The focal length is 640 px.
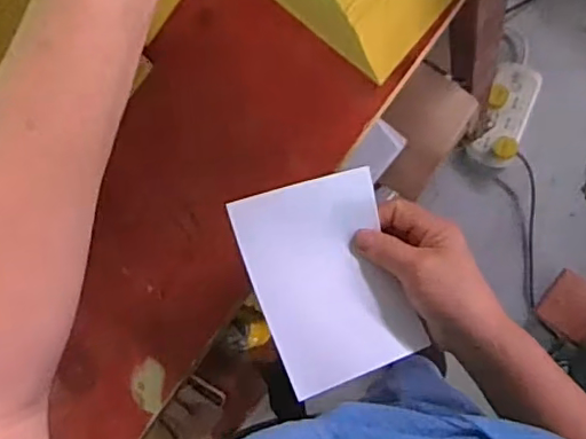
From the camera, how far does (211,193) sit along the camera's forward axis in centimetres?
54.6

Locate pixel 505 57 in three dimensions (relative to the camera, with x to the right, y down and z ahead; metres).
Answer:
(0.443, -0.333, 1.350)

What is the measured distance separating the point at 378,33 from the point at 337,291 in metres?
0.185

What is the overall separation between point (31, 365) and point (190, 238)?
0.828ft

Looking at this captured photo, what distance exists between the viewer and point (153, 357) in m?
0.545

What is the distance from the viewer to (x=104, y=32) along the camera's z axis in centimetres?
28.7

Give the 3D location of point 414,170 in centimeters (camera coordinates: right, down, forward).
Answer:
(16.2, -6.3, 85.0)

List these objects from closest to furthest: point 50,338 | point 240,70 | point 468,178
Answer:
point 50,338, point 240,70, point 468,178

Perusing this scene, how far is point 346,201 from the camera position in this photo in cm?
48.7

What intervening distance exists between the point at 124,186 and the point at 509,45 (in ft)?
3.379

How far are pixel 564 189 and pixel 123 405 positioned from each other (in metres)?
1.204

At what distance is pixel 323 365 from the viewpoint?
45.9 cm

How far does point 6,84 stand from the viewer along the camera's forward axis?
28.3 centimetres

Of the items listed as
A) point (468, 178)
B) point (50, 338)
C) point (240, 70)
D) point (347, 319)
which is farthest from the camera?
point (468, 178)

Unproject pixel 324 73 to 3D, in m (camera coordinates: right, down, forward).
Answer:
(0.026, -0.113, 0.520)

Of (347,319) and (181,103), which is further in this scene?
(181,103)

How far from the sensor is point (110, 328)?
0.556m

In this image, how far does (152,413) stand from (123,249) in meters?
0.142

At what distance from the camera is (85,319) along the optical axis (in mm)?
565

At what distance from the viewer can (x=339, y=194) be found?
0.485m

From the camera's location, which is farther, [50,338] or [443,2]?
[443,2]

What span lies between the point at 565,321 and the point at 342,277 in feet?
2.569

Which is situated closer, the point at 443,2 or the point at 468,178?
the point at 443,2
